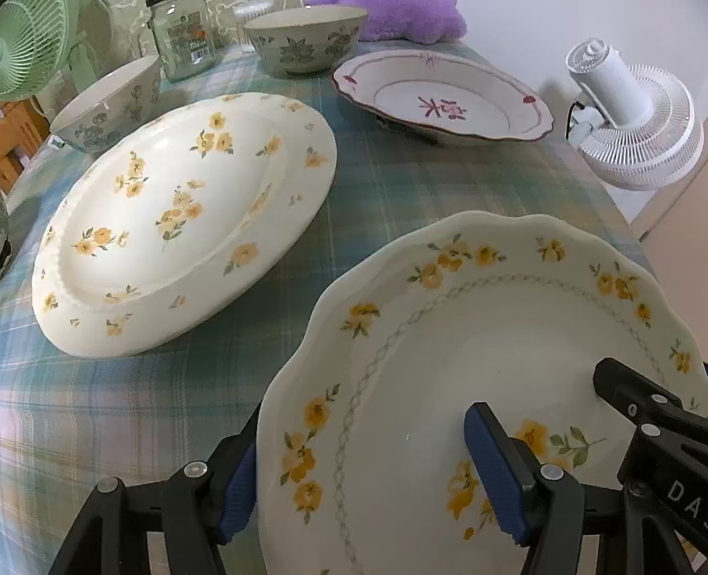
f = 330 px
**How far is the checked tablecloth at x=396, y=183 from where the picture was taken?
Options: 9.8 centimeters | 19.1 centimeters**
19.1 centimeters

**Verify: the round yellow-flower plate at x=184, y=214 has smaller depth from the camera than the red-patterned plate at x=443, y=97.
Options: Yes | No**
Yes

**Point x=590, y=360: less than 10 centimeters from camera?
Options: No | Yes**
No

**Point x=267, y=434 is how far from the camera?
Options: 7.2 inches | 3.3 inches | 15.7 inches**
3.3 inches

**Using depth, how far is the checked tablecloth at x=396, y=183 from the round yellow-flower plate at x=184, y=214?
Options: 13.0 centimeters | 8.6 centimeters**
13.0 centimeters

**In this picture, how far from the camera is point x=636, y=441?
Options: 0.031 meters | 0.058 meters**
0.058 meters

